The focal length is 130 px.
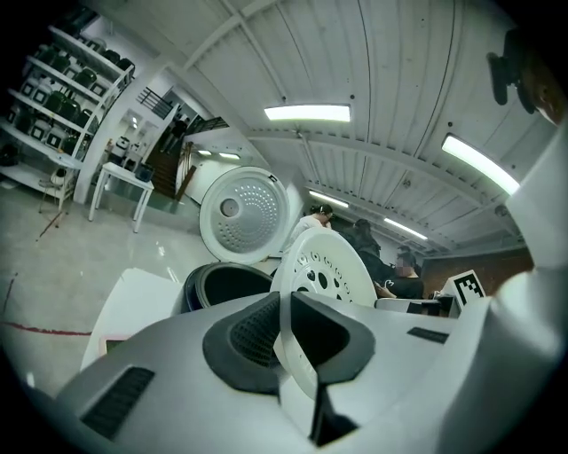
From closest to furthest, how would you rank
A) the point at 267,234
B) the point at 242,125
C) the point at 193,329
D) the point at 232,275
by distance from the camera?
the point at 193,329
the point at 232,275
the point at 267,234
the point at 242,125

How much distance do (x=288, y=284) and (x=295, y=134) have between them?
236.3 cm

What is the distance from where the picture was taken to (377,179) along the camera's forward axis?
233.0cm

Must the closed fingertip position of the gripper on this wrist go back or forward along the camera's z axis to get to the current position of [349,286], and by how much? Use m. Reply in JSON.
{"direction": "forward", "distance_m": 0.082}

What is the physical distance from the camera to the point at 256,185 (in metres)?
0.338

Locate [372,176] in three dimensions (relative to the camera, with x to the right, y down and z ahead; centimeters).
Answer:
(173.2, -100.9, 232.1)

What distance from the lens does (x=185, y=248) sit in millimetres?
2012

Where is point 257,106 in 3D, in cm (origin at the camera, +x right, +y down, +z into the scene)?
(-51.6, -222.1, 197.1)

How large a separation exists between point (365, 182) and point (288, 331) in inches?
128.71

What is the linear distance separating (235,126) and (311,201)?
311.8cm

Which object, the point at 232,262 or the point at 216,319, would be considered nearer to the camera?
the point at 216,319

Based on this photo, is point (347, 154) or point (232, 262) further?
point (347, 154)

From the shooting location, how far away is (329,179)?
132.70 inches

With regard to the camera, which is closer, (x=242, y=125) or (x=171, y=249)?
(x=171, y=249)

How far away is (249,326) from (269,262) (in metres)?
3.719

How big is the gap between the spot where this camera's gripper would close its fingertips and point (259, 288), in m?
0.267

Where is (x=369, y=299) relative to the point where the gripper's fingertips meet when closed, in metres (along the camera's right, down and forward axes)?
(0.128, 0.065, 0.071)

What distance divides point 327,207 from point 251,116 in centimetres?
251.4

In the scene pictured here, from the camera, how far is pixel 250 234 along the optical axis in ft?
1.211

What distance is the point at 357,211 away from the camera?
387.8cm

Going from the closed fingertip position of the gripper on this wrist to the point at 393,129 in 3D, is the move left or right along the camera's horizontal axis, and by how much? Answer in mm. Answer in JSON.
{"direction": "right", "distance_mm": 1374}

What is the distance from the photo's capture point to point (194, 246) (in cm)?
228.4

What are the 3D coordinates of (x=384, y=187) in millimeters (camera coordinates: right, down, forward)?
(2091, -821, 2401)

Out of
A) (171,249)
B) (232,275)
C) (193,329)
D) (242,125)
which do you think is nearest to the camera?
(193,329)

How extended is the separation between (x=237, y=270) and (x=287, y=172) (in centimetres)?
365.1

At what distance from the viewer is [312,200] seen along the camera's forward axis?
14.427 ft

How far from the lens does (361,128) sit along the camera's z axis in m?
1.492
